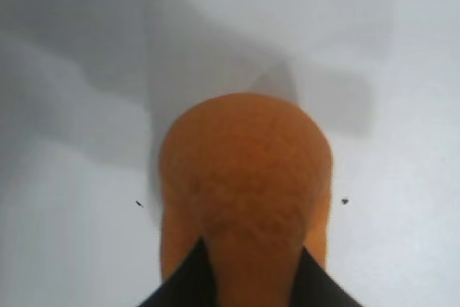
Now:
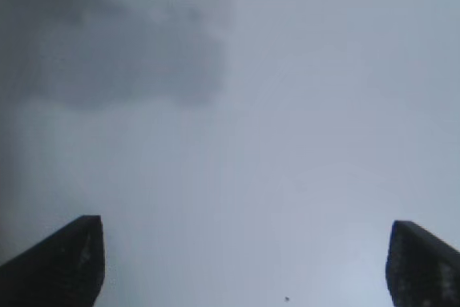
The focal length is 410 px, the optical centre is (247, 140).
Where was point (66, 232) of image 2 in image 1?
on the gripper
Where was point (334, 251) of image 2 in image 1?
[327, 25]
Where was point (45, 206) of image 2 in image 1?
out of view
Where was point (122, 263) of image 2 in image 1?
out of view
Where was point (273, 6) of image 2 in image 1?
out of view
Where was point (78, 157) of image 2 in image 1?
out of view
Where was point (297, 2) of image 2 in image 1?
out of view
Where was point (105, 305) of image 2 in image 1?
out of view
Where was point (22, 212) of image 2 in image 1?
out of view
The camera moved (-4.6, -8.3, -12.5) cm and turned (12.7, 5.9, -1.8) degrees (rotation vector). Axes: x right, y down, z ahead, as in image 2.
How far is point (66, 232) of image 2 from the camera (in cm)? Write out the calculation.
Match in image 1: it moves with the camera, so can't triangulate
Depth by eye ≈ 10.3 cm
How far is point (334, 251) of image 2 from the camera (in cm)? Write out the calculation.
Match in image 1: (327, 25)
Lens distortion: small
Without the rotation = (327, 25) rotated by (-12.7, -5.9, 1.8) degrees = (284, 122)
Disparity in y = 122 − 251 = -129 px
Pixels from centre = 122 − 140 = -18 px
Depth = (focal length × move down − pixels from centre × move ahead) ÷ disparity = (410 × (-8.3) − (-18) × (-12.5)) ÷ (-129) = (-3403 − 225) ÷ (-129) = -3628 ÷ (-129) = 28.1 cm
